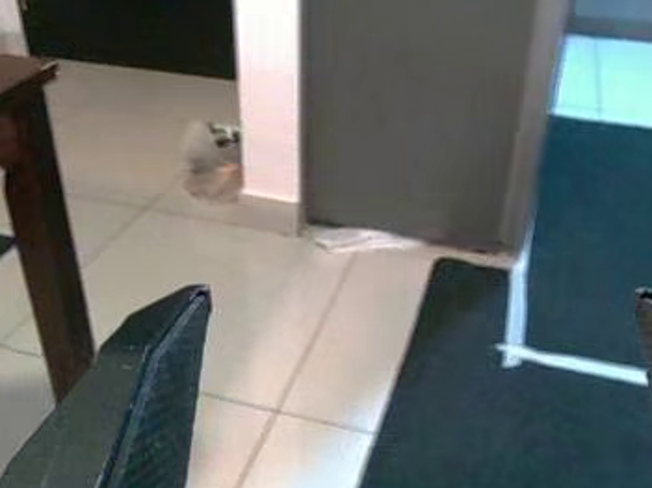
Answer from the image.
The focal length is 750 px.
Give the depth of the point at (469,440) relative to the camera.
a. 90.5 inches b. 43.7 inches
b
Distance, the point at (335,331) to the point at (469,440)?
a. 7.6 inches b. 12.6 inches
b
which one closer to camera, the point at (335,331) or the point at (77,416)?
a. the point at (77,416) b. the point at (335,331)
a
